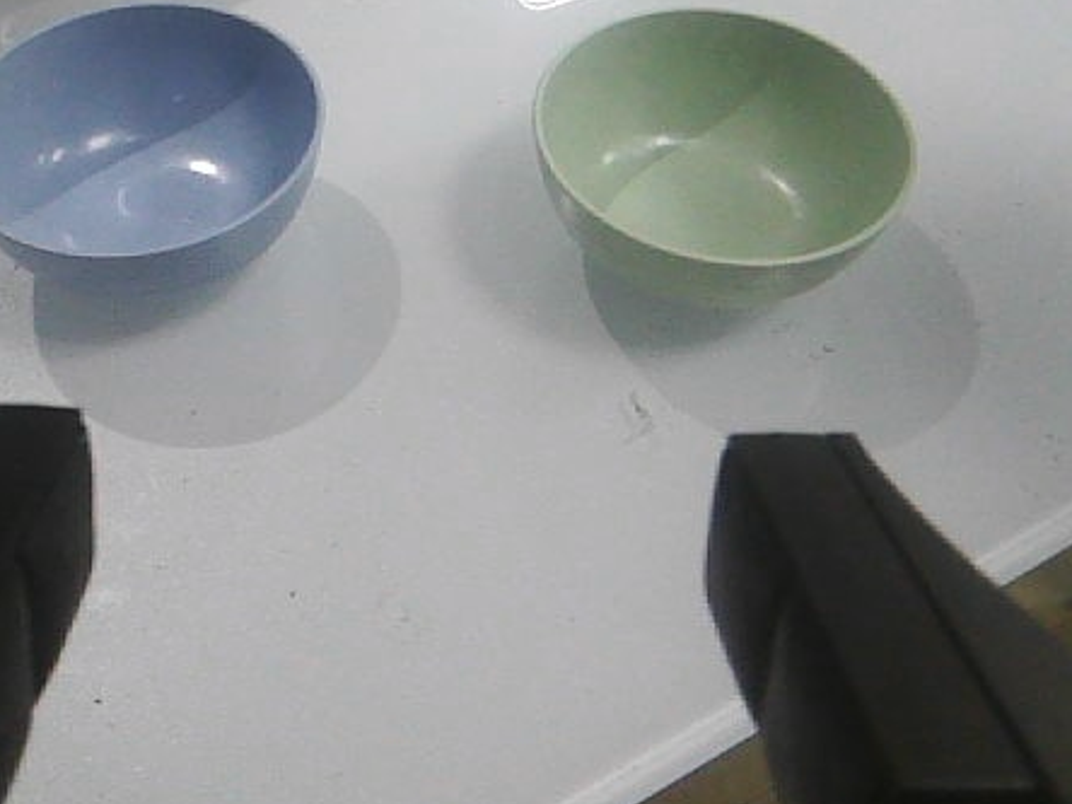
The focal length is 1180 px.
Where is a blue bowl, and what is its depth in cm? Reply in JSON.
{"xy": [134, 153], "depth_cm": 48.5}
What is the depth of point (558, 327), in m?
0.437
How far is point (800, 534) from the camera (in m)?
0.093
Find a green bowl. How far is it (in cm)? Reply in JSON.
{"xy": [723, 158], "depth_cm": 48.6}
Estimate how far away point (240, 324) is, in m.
0.440
